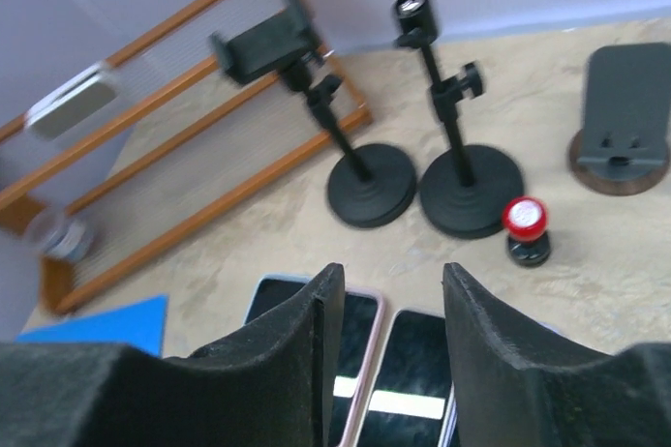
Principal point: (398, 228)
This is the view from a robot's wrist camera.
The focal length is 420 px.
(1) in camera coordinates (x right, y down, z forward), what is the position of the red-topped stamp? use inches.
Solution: (4.0, -0.1, 13.3)
